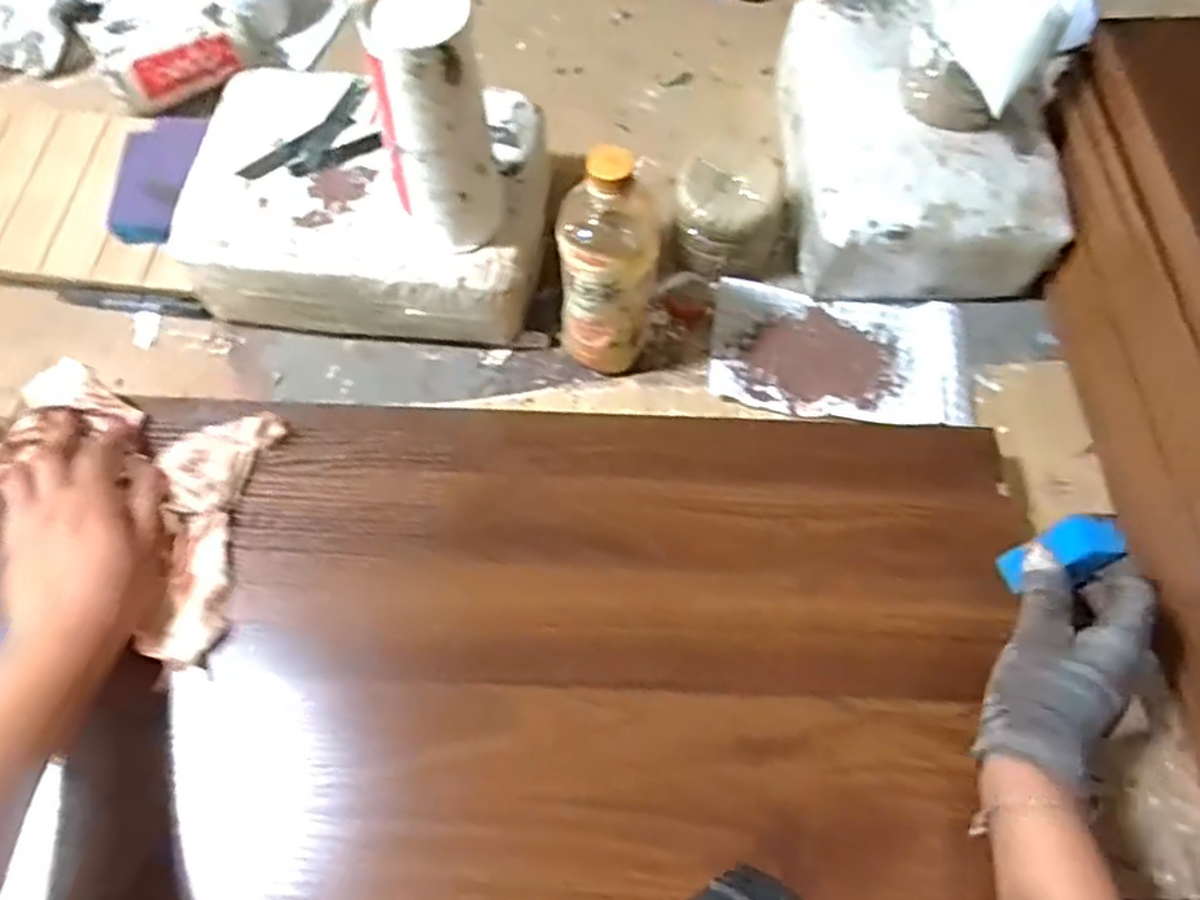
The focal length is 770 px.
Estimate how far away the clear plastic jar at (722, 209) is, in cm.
68.2
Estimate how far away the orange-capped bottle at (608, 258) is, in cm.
57.9
